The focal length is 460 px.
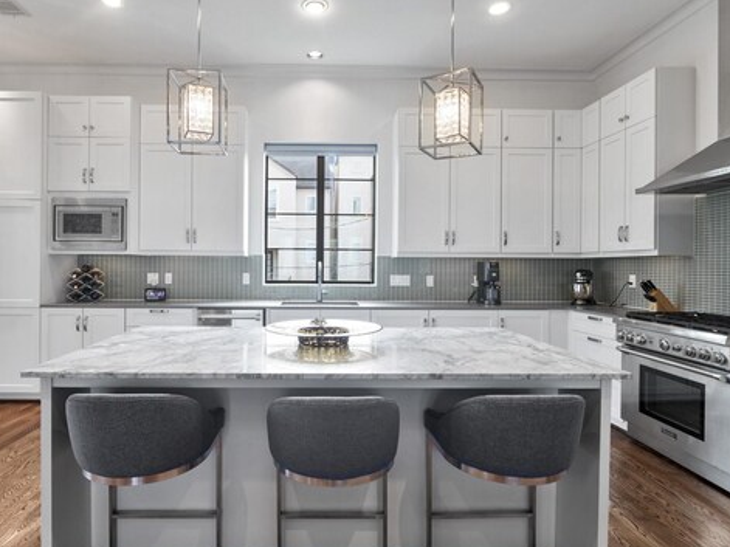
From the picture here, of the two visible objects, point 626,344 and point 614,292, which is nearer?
point 626,344

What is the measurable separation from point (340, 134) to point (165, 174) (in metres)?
1.70

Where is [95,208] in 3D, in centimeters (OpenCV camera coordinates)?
(-244, -59, 394)

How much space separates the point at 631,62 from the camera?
13.9 ft

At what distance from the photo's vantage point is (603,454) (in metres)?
1.77

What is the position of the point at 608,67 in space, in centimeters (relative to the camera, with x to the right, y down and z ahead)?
(225, -193, 451)

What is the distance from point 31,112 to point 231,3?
6.65 feet

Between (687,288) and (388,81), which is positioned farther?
(388,81)

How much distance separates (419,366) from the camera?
1700 mm

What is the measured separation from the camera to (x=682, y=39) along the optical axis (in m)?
3.66

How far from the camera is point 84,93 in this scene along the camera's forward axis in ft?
14.0

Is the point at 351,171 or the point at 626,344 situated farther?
the point at 351,171

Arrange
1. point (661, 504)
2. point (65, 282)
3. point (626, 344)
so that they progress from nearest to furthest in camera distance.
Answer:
1. point (661, 504)
2. point (626, 344)
3. point (65, 282)

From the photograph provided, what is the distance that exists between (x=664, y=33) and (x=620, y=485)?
338 cm

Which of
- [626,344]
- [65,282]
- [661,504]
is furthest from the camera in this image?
[65,282]

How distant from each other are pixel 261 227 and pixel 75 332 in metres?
1.89

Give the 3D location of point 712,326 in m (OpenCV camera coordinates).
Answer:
(1.96, 0.30, 2.82)

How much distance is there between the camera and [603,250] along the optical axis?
409cm

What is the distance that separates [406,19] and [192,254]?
269 cm

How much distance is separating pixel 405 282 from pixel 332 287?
0.73 metres

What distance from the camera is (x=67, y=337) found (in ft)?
12.3

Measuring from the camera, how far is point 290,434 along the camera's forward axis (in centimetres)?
148

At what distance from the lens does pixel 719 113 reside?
3.17m
